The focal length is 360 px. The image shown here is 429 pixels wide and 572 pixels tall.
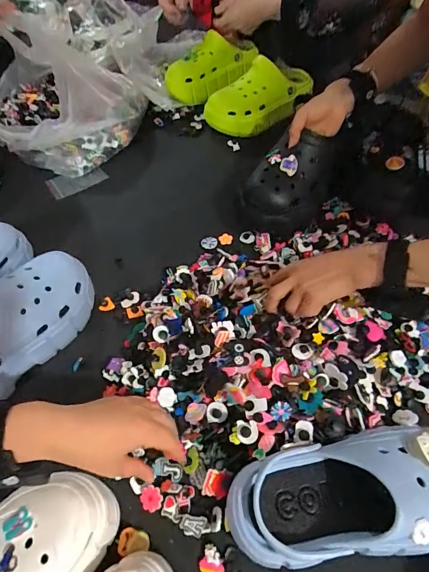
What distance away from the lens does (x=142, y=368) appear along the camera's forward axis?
18.81 inches

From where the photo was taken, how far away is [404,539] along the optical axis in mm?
316

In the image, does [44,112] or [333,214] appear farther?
[44,112]

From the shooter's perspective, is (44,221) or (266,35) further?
(266,35)

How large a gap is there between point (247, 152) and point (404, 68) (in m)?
0.30

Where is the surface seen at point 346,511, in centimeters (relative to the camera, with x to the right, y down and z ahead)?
(13.2, 22.4, 36.0)

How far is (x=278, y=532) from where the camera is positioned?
13.71 inches

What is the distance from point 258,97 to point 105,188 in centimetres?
36.7

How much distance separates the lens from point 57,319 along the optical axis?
0.49 meters

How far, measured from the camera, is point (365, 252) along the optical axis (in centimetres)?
42.0

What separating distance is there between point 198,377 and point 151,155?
548mm

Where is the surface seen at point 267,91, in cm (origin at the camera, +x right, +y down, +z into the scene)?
(10.9, -39.5, 73.6)

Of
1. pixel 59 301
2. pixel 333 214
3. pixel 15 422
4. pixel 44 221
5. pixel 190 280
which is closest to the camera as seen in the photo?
pixel 15 422

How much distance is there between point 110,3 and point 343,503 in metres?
1.24

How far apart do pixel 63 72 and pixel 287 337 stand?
715 mm

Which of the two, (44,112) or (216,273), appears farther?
(44,112)

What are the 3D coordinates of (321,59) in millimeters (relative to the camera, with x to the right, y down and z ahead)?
(248, -527, 841)

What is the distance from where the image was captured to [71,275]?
0.52 meters

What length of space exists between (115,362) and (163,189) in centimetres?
39.7

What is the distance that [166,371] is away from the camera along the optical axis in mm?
462

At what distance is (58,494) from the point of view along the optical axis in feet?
1.18

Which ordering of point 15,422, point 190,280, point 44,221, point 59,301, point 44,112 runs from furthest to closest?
point 44,112
point 44,221
point 190,280
point 59,301
point 15,422

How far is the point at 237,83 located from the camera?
29.57 inches
